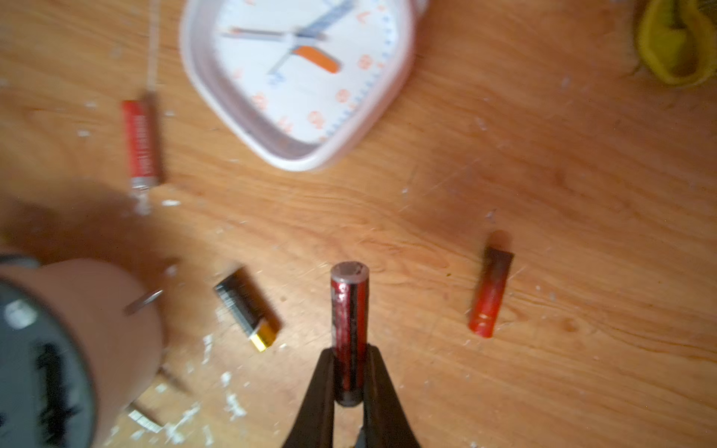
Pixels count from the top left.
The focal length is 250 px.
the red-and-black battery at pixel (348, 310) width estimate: 1.2 cm
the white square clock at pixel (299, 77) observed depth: 11.8 cm
